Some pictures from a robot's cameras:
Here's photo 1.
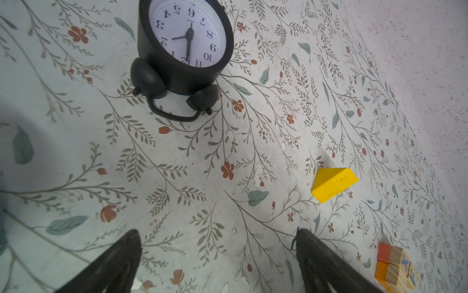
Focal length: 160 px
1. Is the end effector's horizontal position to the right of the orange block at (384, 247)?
No
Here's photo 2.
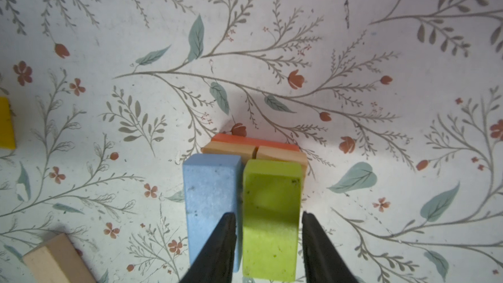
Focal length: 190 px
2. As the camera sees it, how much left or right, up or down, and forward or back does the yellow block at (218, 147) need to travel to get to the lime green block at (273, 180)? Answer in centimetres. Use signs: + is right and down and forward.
[+3.2, +1.2, -1.9]
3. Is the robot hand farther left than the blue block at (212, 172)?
No
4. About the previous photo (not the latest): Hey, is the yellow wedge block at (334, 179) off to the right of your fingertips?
Yes
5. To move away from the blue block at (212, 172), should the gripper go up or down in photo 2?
down
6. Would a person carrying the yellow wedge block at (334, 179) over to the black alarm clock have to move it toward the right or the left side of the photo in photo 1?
left
